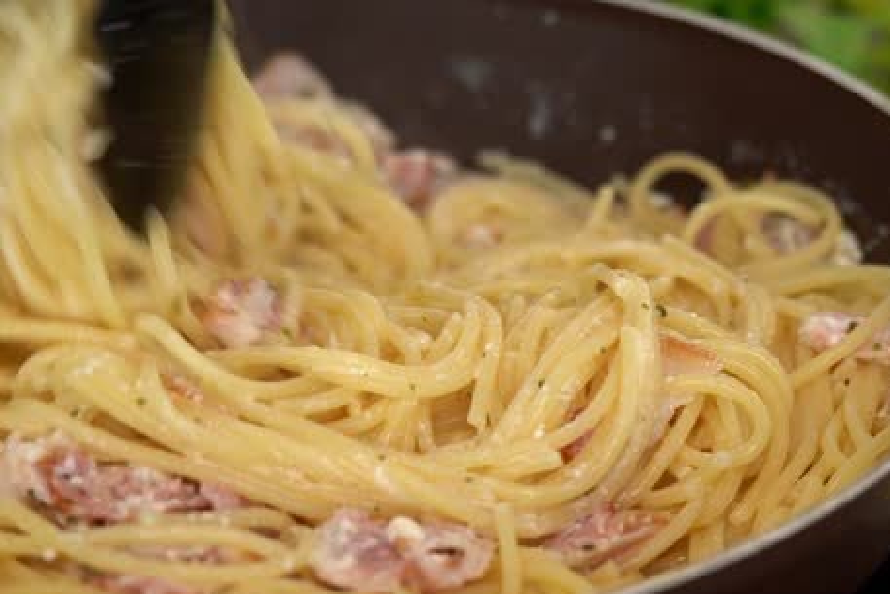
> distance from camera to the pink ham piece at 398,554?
about 52.0 cm
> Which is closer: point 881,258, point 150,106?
point 150,106
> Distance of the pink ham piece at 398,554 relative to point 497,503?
about 2.7 cm
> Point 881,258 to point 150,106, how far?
about 17.9 cm
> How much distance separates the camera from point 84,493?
about 53.7 cm
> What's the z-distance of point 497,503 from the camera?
about 53.8 cm
